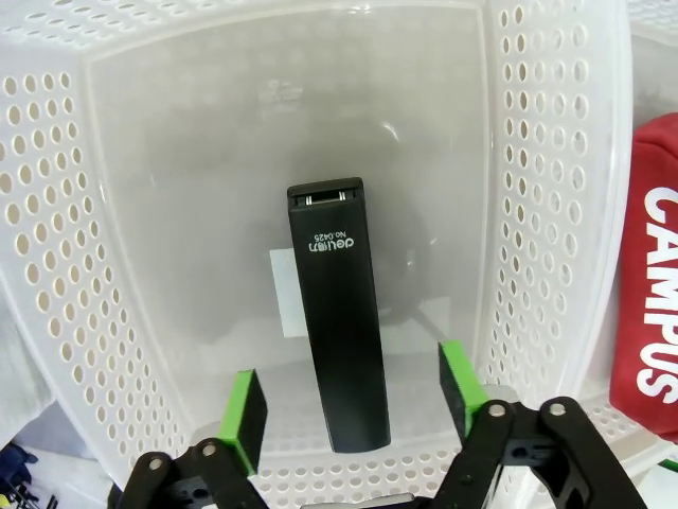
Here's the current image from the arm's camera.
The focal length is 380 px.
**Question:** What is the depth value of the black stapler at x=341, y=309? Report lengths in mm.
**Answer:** about 143 mm

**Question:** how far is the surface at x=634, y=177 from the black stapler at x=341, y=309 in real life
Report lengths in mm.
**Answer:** about 161 mm

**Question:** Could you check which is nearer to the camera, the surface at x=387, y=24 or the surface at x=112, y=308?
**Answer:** the surface at x=387, y=24

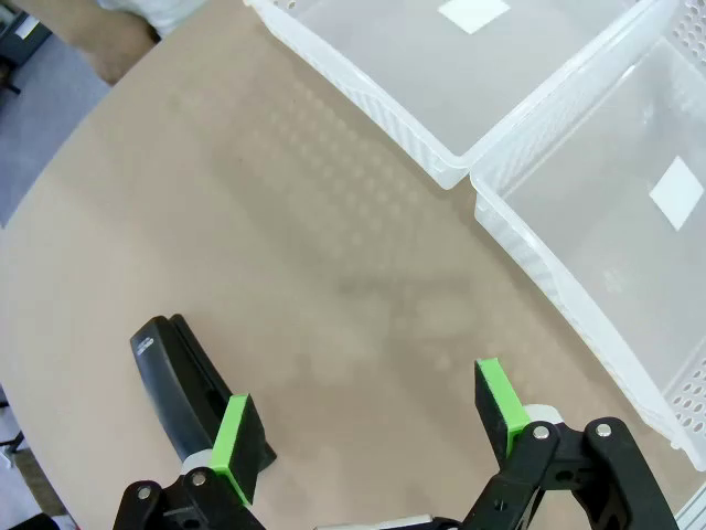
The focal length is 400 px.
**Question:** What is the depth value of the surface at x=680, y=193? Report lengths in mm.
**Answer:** about 220 mm

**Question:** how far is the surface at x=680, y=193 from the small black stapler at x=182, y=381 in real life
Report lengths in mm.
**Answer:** about 360 mm

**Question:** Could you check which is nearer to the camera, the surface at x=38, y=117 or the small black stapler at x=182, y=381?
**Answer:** the small black stapler at x=182, y=381

